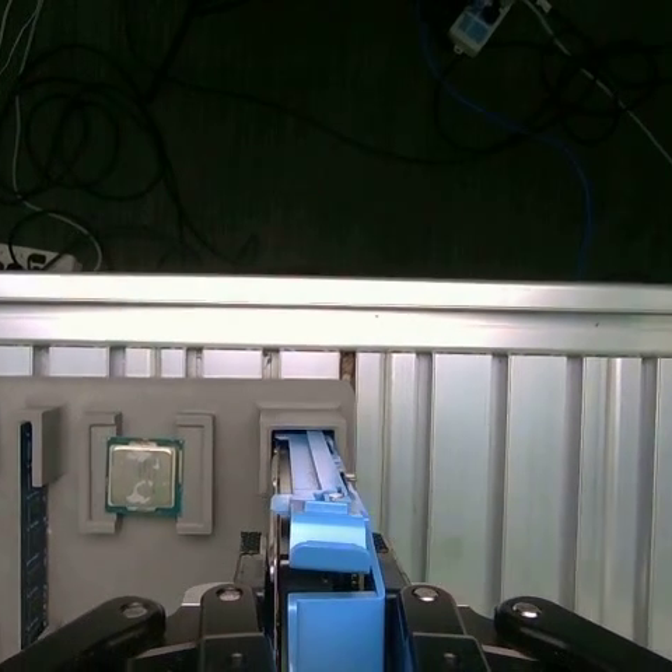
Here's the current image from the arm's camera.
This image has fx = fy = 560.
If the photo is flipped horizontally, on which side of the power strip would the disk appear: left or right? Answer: left
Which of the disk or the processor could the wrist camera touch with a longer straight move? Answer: the processor
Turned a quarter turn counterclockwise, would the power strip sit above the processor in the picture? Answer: no
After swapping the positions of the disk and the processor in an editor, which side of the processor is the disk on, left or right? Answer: left
